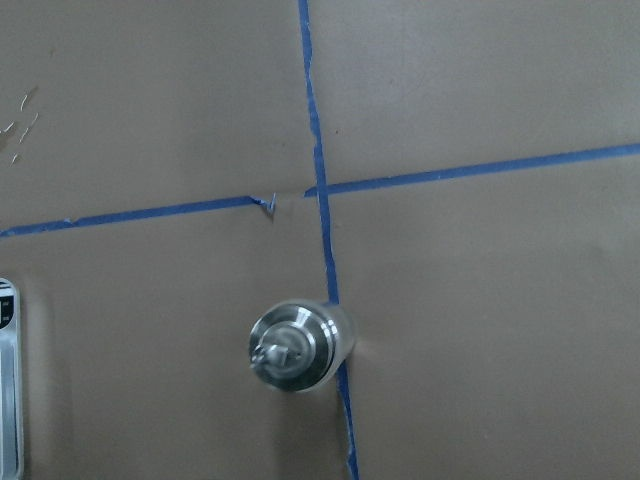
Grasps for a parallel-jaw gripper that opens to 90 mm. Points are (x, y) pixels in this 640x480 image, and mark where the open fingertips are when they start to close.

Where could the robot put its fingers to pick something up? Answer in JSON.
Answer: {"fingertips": [[265, 295], [331, 395]]}

